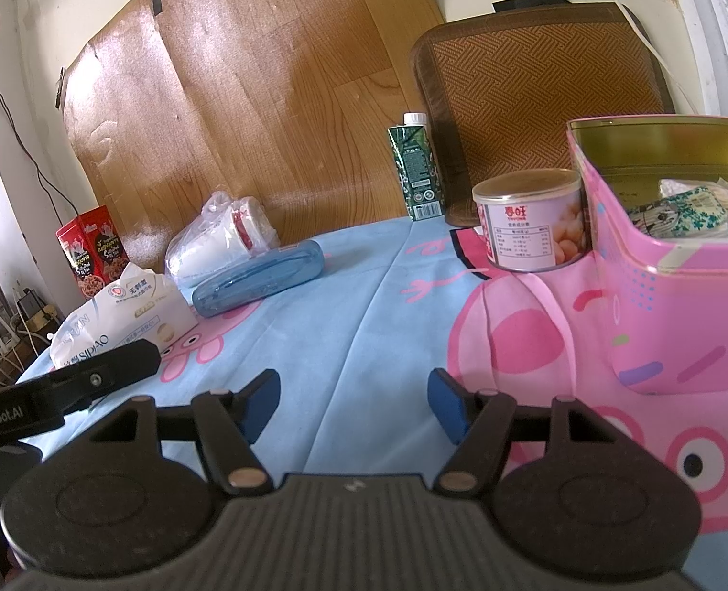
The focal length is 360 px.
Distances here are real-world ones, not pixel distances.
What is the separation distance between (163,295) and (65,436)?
170mm

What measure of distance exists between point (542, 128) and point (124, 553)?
1.610 feet

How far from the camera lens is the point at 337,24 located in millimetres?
366

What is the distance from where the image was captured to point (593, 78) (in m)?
0.32

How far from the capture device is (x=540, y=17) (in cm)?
30.2

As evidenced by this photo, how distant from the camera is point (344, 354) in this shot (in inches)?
8.41

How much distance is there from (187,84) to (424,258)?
47.9cm

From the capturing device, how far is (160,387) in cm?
24.5

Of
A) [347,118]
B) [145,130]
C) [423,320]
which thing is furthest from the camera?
[145,130]

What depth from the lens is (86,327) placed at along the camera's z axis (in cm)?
24.9

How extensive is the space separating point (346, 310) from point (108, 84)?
2.135ft

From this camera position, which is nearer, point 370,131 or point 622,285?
point 622,285

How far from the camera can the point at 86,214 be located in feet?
1.50

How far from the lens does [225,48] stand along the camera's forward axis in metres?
0.41

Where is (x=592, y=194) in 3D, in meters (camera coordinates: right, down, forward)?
(0.125, -0.054, 0.159)

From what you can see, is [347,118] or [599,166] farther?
[347,118]

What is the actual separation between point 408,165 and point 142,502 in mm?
409

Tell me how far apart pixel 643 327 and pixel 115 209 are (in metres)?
0.82

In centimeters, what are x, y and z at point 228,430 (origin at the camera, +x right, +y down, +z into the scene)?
(-3.0, 3.0, 7.1)

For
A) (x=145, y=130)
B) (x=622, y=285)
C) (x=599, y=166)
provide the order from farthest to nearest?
(x=145, y=130)
(x=599, y=166)
(x=622, y=285)

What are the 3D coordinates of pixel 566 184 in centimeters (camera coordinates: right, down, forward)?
(13.2, -7.2, 19.7)

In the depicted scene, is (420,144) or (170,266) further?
(170,266)

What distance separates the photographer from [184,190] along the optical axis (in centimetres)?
55.6
